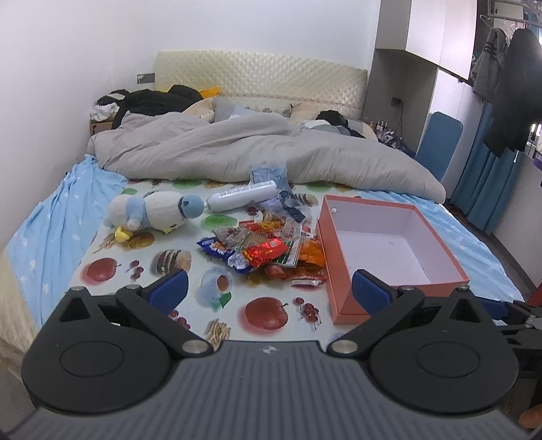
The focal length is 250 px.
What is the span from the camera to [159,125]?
1.09 meters

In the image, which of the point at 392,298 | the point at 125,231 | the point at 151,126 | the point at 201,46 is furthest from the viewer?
the point at 201,46

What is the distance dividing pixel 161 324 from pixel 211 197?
2.298ft

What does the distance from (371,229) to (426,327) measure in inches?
29.25

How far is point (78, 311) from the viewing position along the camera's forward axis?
2.81 inches

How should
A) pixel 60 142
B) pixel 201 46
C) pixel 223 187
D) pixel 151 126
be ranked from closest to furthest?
pixel 223 187, pixel 151 126, pixel 60 142, pixel 201 46

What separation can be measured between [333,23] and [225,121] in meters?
1.62

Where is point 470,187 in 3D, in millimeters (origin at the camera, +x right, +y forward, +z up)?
(2012, 1966, 264)

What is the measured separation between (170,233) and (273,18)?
1.98 meters

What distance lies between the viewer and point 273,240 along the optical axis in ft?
1.99

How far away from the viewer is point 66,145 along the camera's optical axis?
50.21 inches

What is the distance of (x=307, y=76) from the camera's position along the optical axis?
1887 mm

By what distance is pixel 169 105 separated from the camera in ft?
4.68

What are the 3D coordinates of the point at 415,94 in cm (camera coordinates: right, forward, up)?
(127.1, 179.8, 105.4)

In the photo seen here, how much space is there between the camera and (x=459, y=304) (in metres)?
0.07

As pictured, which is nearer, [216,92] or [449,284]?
[449,284]

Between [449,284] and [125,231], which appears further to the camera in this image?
[125,231]

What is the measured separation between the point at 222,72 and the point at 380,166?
1.50 metres

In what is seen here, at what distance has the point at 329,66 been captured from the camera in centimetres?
185.4

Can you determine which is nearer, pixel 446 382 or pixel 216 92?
pixel 446 382

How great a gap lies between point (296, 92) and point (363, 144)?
1.04m

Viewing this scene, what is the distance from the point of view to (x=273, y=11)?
1.62m

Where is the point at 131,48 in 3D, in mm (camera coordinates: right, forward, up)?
(-1233, 1634, 1463)
